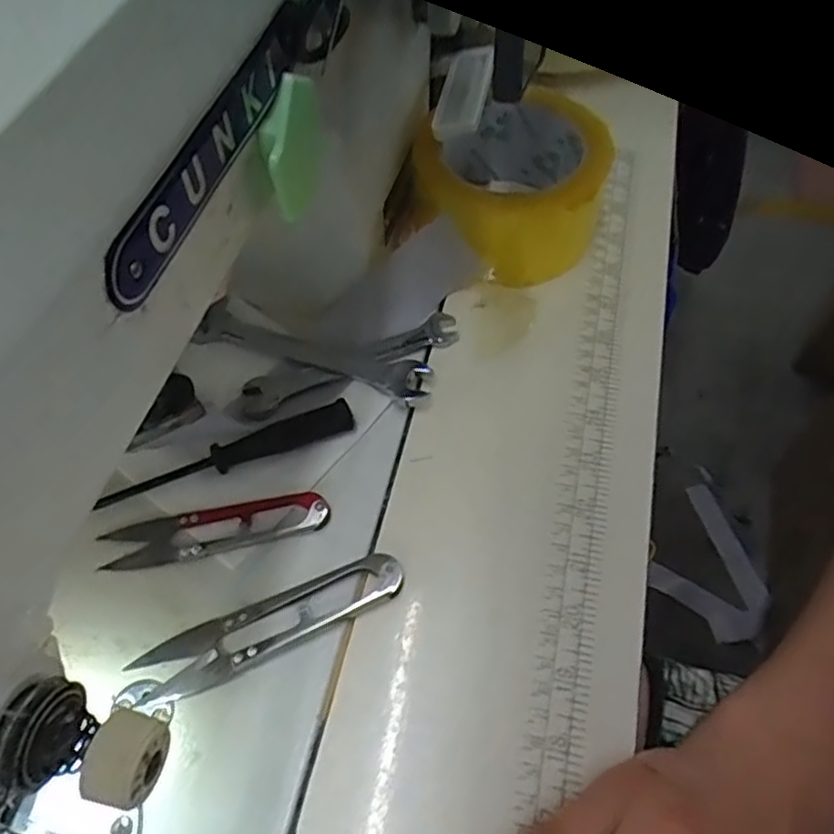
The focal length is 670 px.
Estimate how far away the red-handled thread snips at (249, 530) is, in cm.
30.8
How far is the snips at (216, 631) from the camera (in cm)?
28.4
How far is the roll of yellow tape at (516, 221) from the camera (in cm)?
39.9
